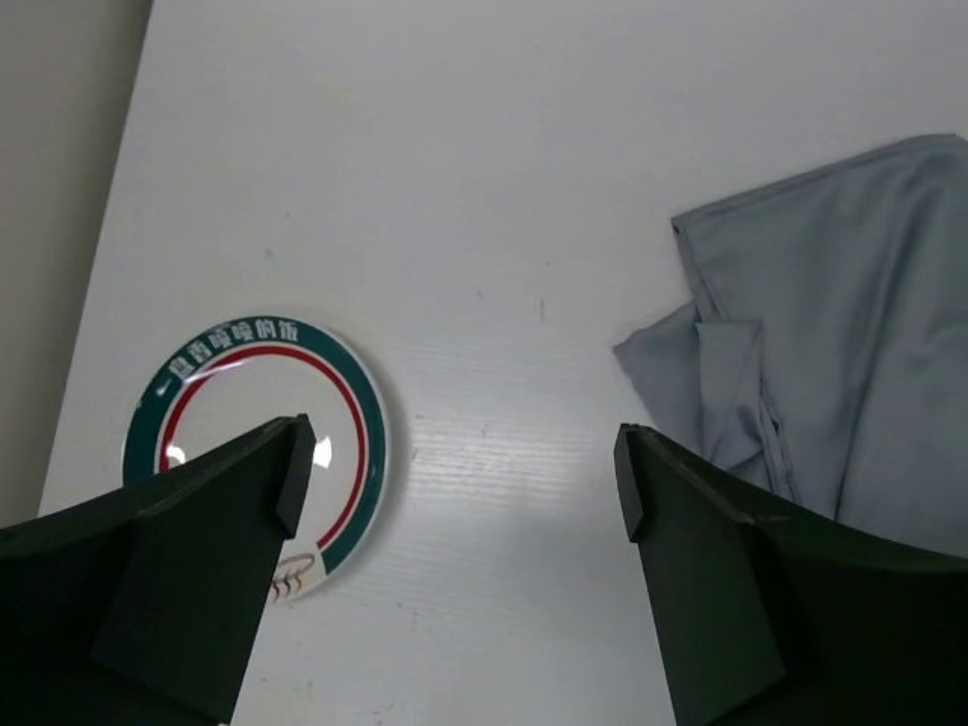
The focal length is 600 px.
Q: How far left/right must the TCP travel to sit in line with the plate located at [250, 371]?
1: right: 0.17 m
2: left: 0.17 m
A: 2
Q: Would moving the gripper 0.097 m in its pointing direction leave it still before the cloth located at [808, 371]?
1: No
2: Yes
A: 2
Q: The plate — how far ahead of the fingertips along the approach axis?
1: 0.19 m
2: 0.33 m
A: 1
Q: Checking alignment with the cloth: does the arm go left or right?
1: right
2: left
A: 1
